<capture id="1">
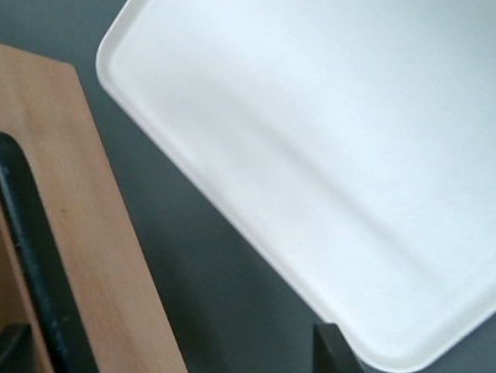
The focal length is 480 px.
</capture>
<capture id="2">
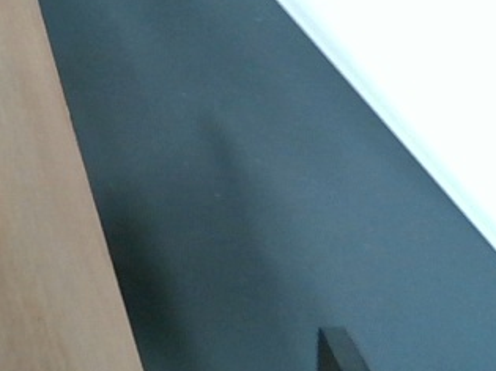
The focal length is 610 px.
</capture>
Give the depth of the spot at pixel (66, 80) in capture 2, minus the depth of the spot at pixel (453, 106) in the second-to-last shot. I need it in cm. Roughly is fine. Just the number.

7

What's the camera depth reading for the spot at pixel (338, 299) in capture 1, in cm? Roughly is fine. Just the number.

38

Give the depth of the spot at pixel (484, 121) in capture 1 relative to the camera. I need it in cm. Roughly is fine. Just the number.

34

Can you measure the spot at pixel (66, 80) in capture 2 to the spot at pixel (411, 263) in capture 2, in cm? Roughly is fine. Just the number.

25

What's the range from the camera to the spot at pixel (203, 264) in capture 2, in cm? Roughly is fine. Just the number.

40

